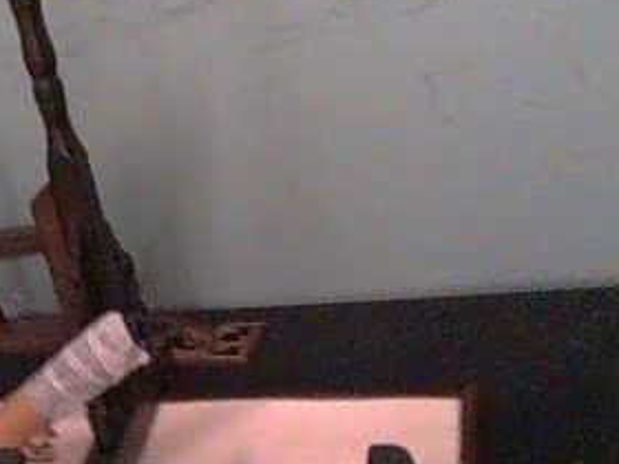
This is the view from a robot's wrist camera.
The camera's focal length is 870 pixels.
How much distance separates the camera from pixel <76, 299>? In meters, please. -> 0.339 m
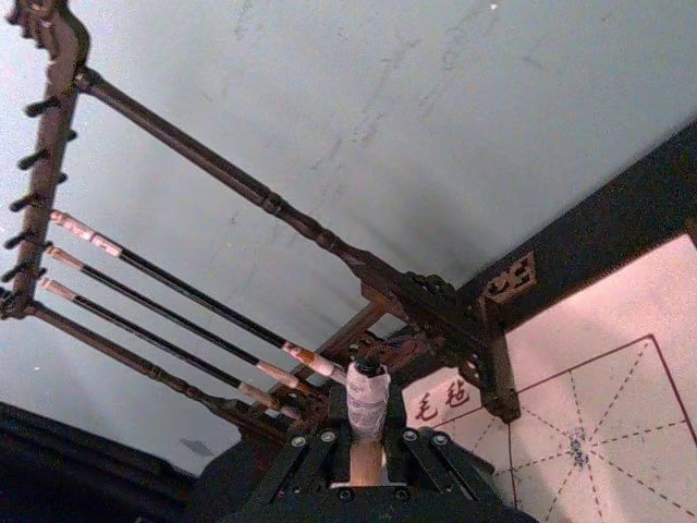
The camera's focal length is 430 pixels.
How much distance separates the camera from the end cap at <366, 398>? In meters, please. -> 0.144 m
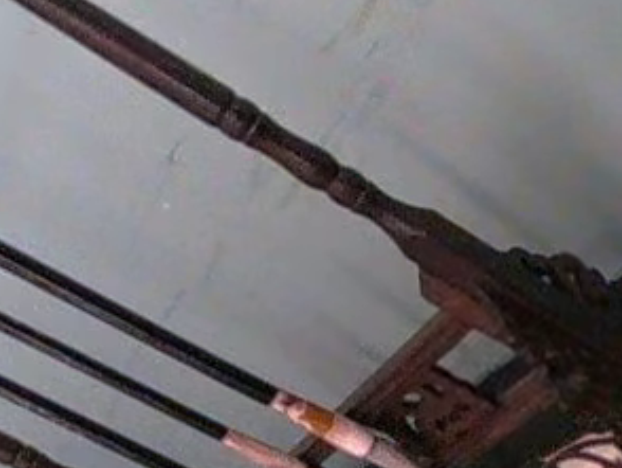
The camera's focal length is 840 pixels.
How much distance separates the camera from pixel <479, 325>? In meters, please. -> 0.289 m
